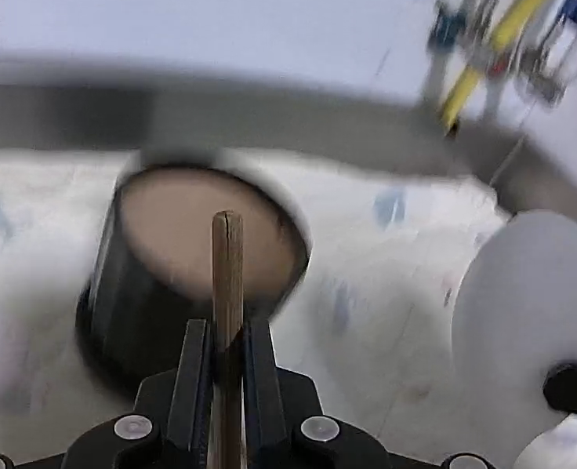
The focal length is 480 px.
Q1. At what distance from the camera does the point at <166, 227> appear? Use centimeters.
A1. 24.9 centimeters

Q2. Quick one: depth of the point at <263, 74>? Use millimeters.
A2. 375 millimeters

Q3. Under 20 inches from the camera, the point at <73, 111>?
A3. yes

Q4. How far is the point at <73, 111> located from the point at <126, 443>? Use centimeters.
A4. 26.6 centimeters

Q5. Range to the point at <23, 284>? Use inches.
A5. 10.9 inches

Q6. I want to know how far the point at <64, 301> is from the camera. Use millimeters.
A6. 283 millimeters

